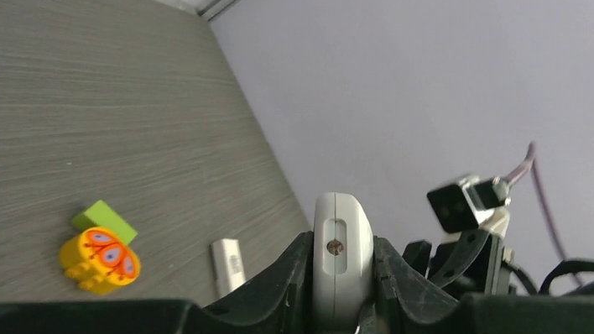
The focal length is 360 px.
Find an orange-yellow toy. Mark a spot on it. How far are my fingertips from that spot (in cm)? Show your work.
Where the fingertips would meet: pixel (340, 242), depth ≈ 14.9 cm
Orange-yellow toy: pixel (100, 262), depth ≈ 33.0 cm
Ahead = object depth - fingertip depth = 33.0 - 14.9 = 18.1 cm
Right of the fingertips ≈ -22.5 cm
Down from the fingertips ≈ 4.1 cm
Distance = sqrt(ahead^2 + right^2 + down^2) = sqrt(18.1^2 + (-22.5)^2 + 4.1^2) = 29.2 cm
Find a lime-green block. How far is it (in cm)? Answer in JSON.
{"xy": [100, 216], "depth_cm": 35.3}
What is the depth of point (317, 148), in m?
0.77
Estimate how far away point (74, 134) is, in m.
0.39
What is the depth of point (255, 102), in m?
0.79
